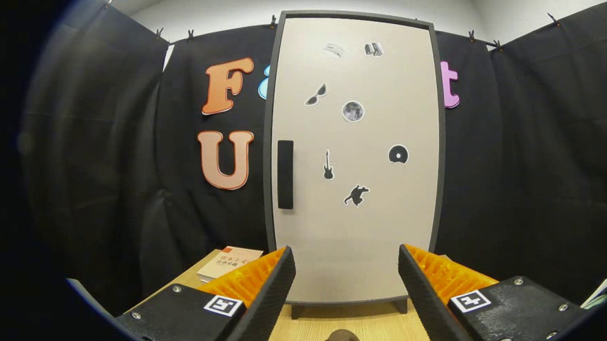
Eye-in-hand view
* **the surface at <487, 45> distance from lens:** 77 centimetres
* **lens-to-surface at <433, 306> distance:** 7 centimetres
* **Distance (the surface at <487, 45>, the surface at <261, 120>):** 136 centimetres
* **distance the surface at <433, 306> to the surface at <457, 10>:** 179 centimetres
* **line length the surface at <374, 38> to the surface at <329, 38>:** 10 centimetres
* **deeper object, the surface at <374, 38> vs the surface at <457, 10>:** the surface at <457, 10>
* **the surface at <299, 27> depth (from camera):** 42 centimetres
